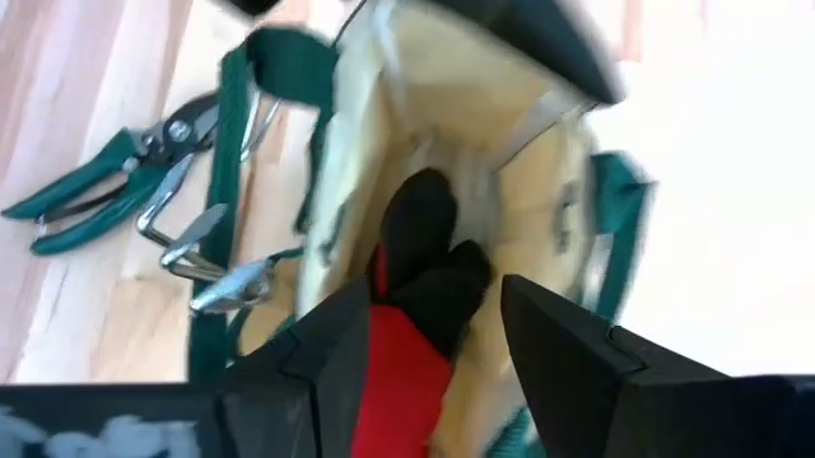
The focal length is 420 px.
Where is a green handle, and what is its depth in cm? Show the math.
Pixel: (55, 243)
Opposite edges: (45, 255), (166, 169)
Size in pixels = sqrt((166 - 45)**2 + (255 - 169)**2) = 148 px
True size ~ 9.2 cm
Depth = focal length * true size / size in pixels = 420 * 9.2 / 148 = 26.1 cm
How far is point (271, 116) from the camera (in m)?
0.30
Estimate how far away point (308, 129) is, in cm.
29.6
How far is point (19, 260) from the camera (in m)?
0.27
